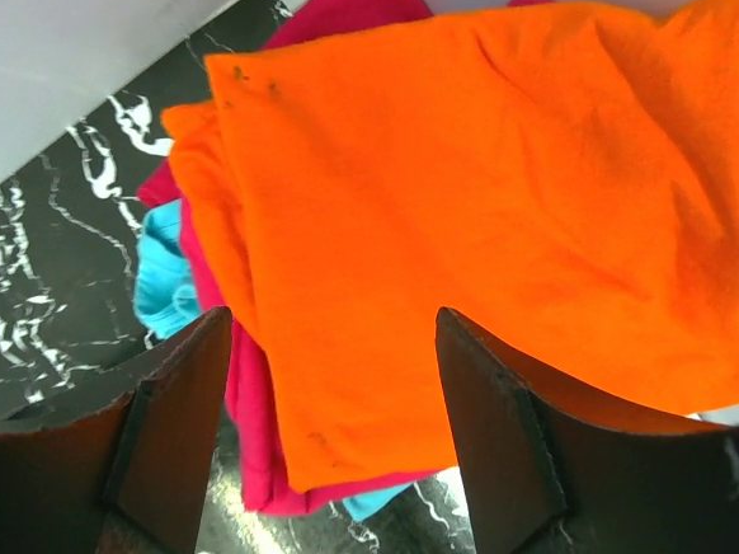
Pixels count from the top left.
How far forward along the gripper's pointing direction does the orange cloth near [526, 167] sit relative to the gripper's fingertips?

Estimated 7.9 centimetres.

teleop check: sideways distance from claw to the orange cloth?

Looks like 8.1 centimetres to the right.

